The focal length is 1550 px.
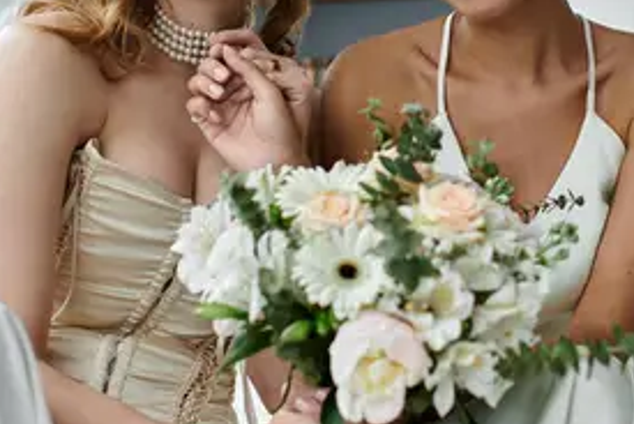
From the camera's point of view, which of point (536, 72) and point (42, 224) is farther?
point (536, 72)

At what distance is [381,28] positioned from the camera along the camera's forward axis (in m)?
5.56

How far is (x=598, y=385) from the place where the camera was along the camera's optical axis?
172 cm

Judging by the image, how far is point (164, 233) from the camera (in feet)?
6.96

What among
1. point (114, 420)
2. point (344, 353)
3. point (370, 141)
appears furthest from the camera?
point (370, 141)

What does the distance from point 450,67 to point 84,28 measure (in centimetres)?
61

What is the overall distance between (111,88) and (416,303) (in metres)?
0.76

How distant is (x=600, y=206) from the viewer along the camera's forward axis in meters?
2.27

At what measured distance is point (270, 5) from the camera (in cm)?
251

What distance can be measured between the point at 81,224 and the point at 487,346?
0.73m

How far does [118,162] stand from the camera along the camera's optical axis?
2127 millimetres

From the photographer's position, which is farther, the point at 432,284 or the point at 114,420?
the point at 114,420

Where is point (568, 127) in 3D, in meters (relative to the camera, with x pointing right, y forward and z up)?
(0.38, 2.33, 0.13)

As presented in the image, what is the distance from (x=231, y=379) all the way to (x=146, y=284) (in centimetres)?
20

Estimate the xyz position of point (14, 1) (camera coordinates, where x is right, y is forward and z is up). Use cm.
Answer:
(-105, 545, 74)

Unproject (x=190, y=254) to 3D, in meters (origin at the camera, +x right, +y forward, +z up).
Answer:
(-0.14, 1.69, -0.05)

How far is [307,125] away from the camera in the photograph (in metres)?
2.26

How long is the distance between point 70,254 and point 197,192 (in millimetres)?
200

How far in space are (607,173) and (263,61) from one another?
1.77 feet

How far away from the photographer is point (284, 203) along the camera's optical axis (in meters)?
1.61

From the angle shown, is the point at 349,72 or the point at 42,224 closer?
the point at 42,224

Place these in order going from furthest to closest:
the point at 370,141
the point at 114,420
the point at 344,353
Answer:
1. the point at 370,141
2. the point at 114,420
3. the point at 344,353

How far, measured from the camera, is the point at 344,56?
243cm
